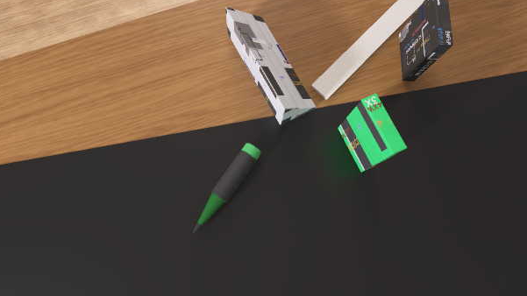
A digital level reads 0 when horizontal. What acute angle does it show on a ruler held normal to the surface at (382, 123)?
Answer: 89 deg
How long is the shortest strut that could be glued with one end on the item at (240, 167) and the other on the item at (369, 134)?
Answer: 3 in
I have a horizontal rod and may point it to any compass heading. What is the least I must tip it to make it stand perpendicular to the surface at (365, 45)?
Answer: 90 deg
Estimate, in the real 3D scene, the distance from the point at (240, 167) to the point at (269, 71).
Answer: 4 in
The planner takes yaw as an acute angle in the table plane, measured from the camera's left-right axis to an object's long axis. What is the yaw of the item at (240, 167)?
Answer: 56 deg
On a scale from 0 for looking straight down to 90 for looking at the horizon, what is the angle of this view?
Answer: 14 deg
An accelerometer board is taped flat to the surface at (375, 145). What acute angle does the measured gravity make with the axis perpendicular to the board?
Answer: 90 deg
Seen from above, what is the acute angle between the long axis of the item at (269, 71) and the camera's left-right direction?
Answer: 62 deg
